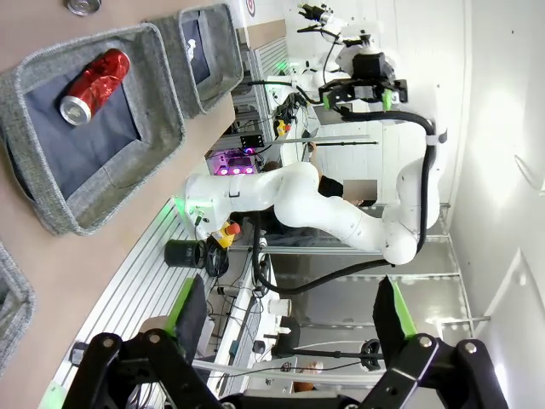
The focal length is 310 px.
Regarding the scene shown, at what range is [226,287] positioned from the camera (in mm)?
1150

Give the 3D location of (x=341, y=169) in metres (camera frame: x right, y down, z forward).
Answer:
(0.752, -0.446, 3.471)

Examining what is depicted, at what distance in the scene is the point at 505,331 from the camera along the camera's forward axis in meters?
2.018

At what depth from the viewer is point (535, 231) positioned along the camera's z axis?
1.693 m

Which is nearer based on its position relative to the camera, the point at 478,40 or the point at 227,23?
the point at 227,23

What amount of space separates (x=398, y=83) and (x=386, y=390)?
1.596 feet

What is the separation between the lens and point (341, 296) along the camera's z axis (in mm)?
3145

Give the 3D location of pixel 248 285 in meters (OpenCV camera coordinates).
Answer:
(-0.106, 0.305, 1.190)

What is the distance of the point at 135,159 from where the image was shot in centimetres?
49.1

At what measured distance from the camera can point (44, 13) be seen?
270mm

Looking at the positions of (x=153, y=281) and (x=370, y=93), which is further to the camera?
(x=153, y=281)

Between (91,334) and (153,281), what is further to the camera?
(153,281)

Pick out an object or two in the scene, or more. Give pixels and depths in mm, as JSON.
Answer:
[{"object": "grey basket", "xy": [157, 95], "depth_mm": 485}, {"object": "crushed red can", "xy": [94, 76], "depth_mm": 351}]

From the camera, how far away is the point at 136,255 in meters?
0.715

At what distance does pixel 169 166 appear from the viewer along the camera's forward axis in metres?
0.617

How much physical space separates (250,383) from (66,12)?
1263mm

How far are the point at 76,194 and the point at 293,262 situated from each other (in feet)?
10.296

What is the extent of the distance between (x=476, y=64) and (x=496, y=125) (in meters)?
0.731
